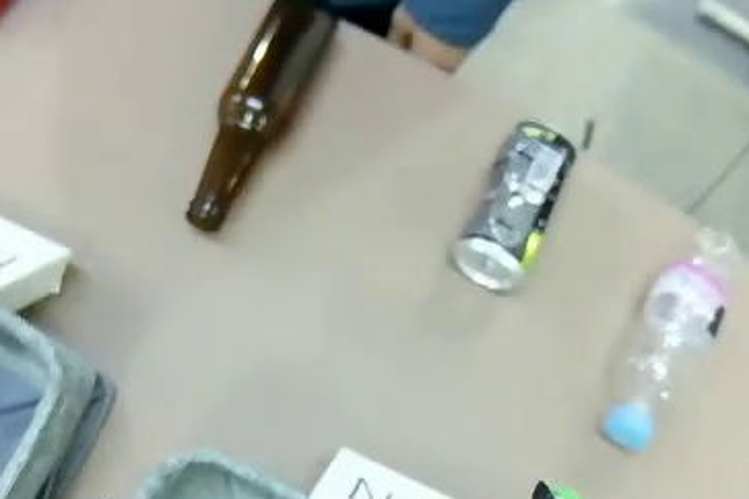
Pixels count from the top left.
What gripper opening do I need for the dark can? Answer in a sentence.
To fit around the dark can, the fingers should spread 4.8 centimetres.

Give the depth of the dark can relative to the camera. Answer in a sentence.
The dark can lies at roughly 47.5 centimetres from the camera.

